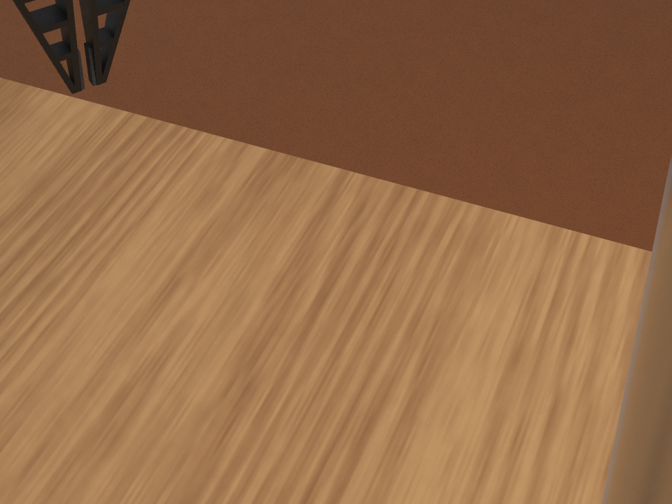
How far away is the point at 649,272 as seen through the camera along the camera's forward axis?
0.423ft

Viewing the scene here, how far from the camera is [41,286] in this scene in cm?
75.7

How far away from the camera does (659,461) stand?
132 mm

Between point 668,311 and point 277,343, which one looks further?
point 277,343

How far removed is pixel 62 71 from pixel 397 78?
83.35 inches

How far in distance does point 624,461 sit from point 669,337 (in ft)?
0.084

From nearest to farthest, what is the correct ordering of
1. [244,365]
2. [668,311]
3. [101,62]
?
[668,311] → [101,62] → [244,365]

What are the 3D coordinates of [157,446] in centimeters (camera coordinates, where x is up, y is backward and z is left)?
(-11.2, -66.3, 10.3)

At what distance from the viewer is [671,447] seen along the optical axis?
0.129 meters

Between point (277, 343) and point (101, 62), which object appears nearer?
point (101, 62)

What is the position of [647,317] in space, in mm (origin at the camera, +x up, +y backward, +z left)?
(-7, -130, -35)

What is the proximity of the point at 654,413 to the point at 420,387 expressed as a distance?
57.4 cm

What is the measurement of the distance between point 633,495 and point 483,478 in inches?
20.63

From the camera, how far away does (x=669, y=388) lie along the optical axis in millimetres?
126

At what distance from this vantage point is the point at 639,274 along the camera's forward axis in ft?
2.557

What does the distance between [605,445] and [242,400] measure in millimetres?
215

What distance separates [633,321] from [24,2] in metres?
0.467

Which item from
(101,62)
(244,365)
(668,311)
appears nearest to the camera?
(668,311)

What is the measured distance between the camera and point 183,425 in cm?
67.4

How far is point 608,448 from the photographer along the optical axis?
670mm

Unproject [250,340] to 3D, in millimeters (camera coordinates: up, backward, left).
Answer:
(-56, -726, 54)

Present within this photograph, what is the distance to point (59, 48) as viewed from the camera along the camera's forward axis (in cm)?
45.4

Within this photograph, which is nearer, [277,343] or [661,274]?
[661,274]
